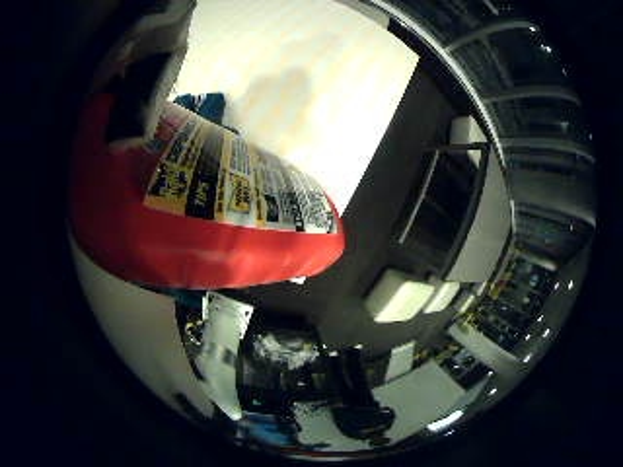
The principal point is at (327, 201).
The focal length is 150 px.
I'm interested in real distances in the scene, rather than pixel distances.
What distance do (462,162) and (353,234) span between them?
1.556m

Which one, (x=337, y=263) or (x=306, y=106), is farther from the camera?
(x=337, y=263)

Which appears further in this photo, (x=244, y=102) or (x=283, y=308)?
(x=283, y=308)

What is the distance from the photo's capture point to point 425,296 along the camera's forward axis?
3.629 ft

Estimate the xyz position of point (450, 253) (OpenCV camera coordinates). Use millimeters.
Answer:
(691, 347, 649)

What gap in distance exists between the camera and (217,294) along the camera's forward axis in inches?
10.29

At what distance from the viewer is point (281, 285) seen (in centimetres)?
103.5

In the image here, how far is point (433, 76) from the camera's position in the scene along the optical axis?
1.156 metres

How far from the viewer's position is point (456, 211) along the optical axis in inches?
58.12

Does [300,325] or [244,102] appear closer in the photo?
[244,102]

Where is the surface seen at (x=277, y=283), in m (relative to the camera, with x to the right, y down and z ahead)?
(-0.432, 0.725, 1.026)

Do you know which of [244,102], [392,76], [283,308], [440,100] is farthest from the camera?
[440,100]

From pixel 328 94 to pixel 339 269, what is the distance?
121.0 cm

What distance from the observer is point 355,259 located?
3.837ft

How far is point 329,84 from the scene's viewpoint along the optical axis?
333 millimetres

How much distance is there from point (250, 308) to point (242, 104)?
1.699 ft

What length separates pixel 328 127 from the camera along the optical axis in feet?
1.136

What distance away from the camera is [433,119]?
124.1 centimetres

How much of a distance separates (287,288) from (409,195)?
1350 millimetres

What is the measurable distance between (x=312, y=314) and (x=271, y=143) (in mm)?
1520

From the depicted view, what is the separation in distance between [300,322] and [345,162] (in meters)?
1.578

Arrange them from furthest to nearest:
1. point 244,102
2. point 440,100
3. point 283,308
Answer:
1. point 440,100
2. point 283,308
3. point 244,102

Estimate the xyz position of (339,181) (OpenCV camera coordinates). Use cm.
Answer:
(2.3, -3.0, 37.1)
